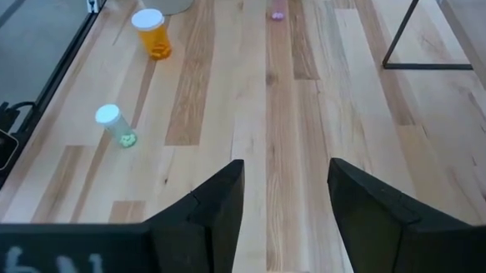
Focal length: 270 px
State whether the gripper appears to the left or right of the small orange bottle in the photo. right
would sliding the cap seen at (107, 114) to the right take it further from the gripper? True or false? false
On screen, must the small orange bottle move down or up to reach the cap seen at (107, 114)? down
